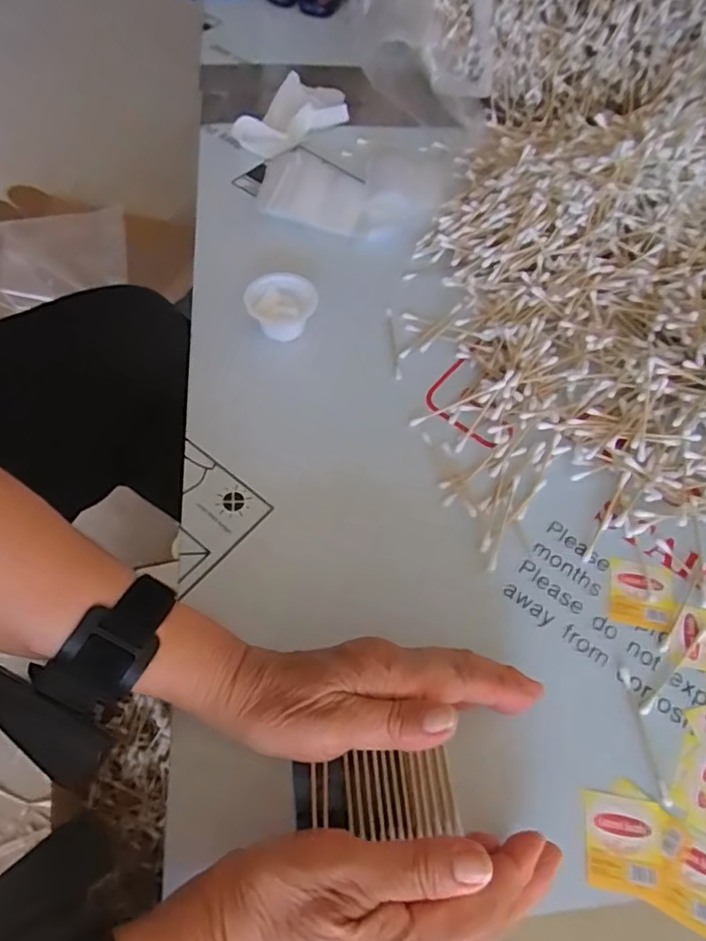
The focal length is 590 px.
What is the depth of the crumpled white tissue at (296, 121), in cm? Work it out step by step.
Endpoints: (234, 140), (339, 90)
True size ≈ 11.5 cm
Size in pixels = √((339 - 234)² + (140 - 90)²) = 116 px
Depth = focal length · true size / size in pixels = 590 · 11.5 / 116 = 58.5 cm
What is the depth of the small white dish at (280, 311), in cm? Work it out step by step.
Endpoints: (243, 302), (318, 302)
True size ≈ 5.8 cm
Size in pixels = 318 - 243 = 75 px
Depth = focal length · true size / size in pixels = 590 · 5.8 / 75 = 45.6 cm
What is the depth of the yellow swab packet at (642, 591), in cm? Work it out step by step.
Endpoints: (645, 564), (645, 630)
True size ≈ 4.2 cm
Size in pixels = 630 - 564 = 66 px
Depth = focal length · true size / size in pixels = 590 · 4.2 / 66 = 37.5 cm
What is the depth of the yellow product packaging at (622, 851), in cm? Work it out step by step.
Endpoints: (630, 795), (630, 897)
True size ≈ 5.3 cm
Size in pixels = 897 - 795 = 102 px
Depth = focal length · true size / size in pixels = 590 · 5.3 / 102 = 30.7 cm
